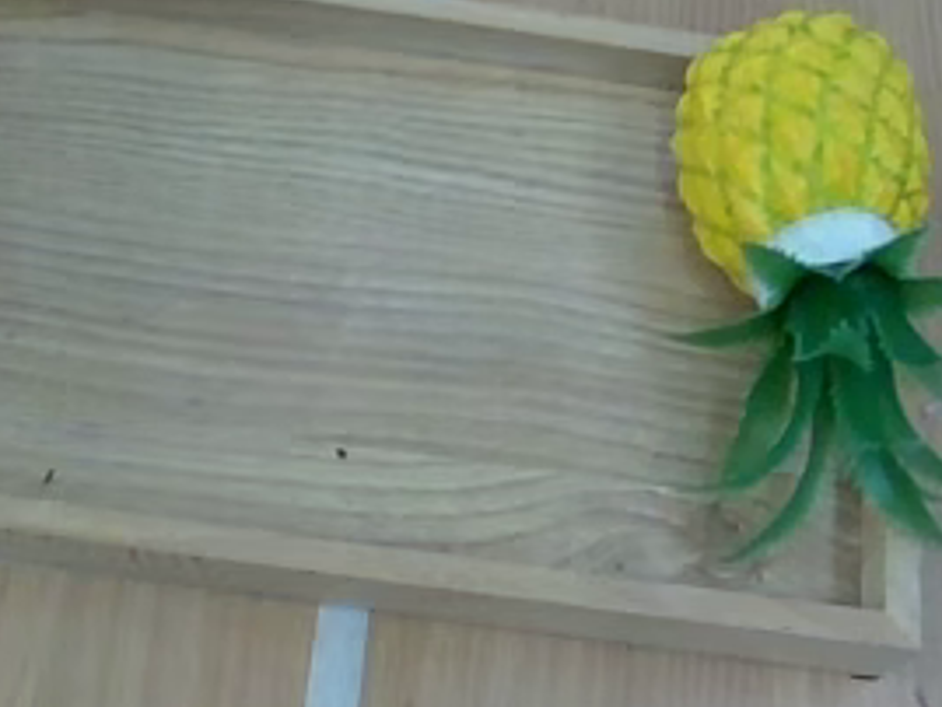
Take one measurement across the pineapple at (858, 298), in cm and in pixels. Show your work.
Real span ≈ 11.2 cm
Edge pixels: (838, 16), (873, 501)
Span in pixels = √((873 − 838)² + (501 − 16)²) = 486 px
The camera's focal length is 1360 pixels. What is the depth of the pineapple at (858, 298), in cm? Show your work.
Distance from the camera = focal length × real span ÷ span in pixels = 1360 × 11.2 ÷ 486 = 31.3 cm
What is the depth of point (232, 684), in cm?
31.3
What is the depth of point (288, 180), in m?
0.35
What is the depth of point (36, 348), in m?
0.33
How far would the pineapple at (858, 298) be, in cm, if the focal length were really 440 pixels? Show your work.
Distance from the camera = focal length × real span ÷ span in pixels = 440 × 11.2 ÷ 486 = 10.1 cm
